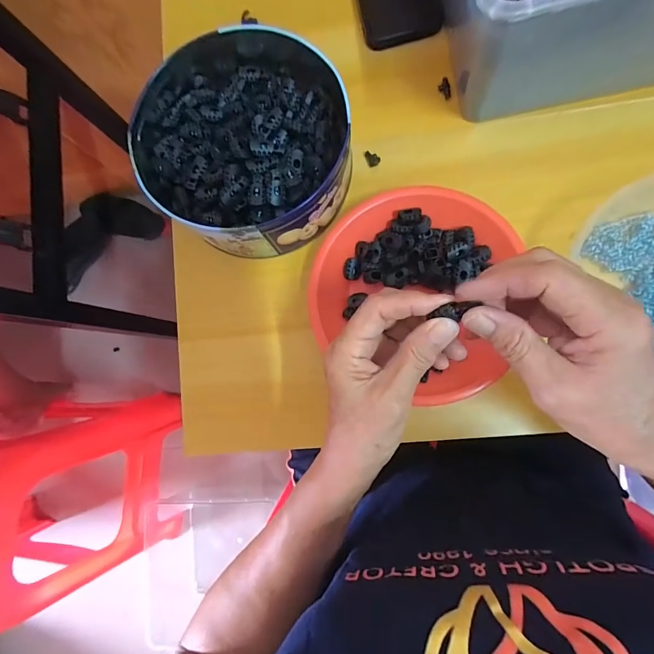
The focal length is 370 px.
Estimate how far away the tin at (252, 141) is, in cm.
35.5
